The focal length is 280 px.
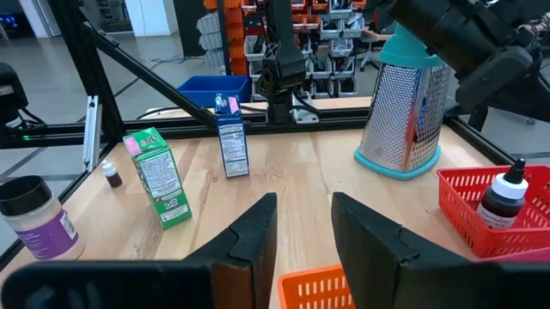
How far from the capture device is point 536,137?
2.074 meters

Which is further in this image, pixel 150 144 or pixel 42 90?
pixel 42 90

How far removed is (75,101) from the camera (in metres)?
2.851

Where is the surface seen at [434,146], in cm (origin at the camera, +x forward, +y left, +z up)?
(47.5, -27.0, 1.6)

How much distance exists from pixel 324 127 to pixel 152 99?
283.1cm

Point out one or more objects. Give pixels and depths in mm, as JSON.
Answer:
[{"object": "dark bottle", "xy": [504, 199], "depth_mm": 288}]

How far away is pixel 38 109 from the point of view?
2.731 metres

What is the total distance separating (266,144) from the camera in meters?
0.565

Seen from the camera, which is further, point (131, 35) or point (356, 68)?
point (131, 35)

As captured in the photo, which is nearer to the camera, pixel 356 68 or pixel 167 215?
pixel 167 215

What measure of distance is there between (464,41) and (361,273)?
0.300 metres

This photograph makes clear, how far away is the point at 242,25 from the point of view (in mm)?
2408

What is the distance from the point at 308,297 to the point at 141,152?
0.245m

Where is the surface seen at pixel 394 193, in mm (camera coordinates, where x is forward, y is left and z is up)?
(424, -180, -58)

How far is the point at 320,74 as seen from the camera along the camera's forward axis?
6.876ft

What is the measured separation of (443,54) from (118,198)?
490 mm

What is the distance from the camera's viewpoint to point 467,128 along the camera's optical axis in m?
0.552

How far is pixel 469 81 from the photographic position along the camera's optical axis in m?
0.245
